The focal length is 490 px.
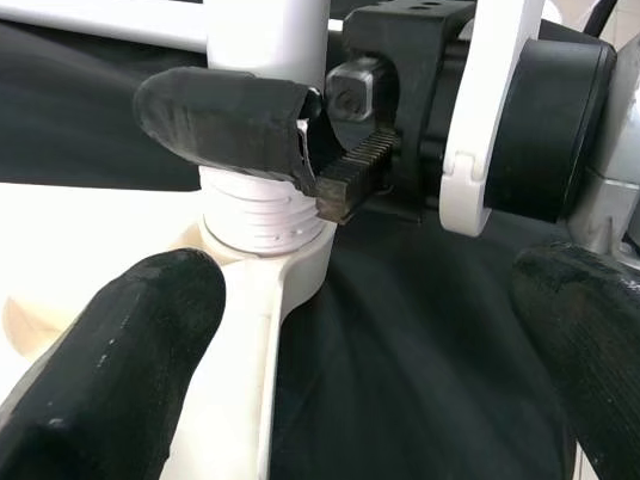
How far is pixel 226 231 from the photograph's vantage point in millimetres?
179

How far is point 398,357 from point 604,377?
15.0 centimetres

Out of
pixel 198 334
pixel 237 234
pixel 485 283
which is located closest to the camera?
pixel 198 334

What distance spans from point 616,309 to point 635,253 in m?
0.05

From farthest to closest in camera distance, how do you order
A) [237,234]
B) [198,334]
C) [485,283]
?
[485,283], [237,234], [198,334]

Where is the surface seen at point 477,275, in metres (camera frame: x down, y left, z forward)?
(0.018, -0.080, 0.249)

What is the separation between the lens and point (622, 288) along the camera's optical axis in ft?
0.23

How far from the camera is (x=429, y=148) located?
0.363 ft

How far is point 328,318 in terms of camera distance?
0.23 m

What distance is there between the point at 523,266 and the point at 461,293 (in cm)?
15.2

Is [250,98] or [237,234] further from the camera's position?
[237,234]

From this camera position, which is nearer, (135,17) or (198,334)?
(198,334)

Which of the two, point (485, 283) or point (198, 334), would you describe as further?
point (485, 283)

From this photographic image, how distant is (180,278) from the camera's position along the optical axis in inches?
3.36

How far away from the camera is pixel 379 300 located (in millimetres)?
236

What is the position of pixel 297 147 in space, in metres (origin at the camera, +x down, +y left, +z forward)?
(-0.021, 0.005, 0.113)

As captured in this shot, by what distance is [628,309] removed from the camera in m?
0.07

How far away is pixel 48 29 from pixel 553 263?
33.6 cm

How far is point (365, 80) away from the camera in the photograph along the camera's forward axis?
4.16 inches

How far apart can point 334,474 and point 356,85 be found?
0.14 meters

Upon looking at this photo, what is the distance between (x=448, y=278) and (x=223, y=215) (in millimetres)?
126

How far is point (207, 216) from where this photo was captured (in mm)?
184

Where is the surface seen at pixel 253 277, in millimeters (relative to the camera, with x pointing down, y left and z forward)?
(14, 25, 184)
